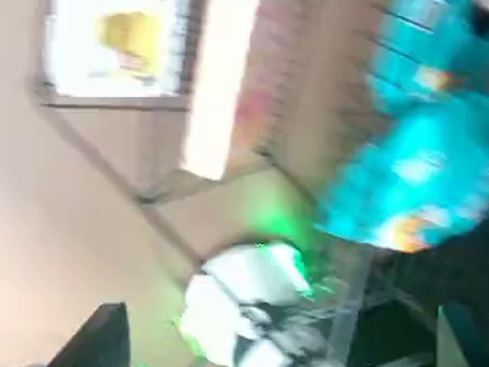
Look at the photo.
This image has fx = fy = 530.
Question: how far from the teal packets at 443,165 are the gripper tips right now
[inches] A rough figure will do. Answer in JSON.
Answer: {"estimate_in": 3}

